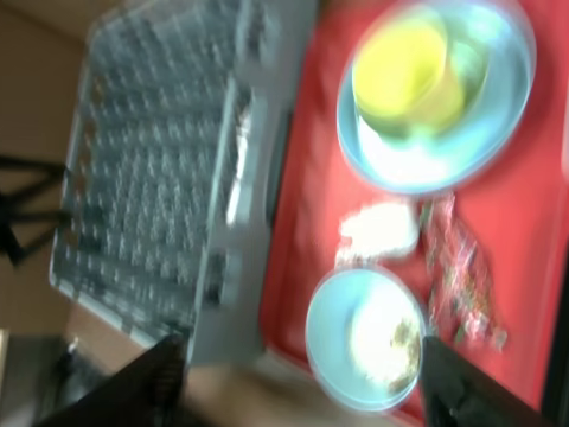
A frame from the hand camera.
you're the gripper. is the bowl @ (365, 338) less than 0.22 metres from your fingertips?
no
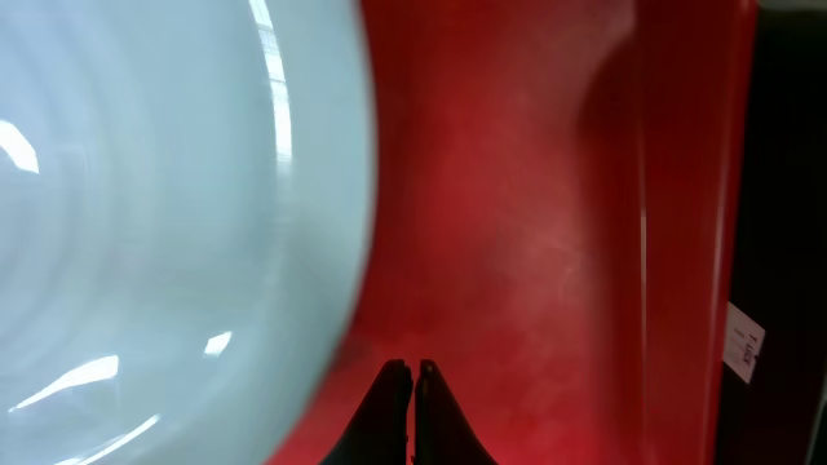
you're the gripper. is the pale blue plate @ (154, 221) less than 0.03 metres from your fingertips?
no
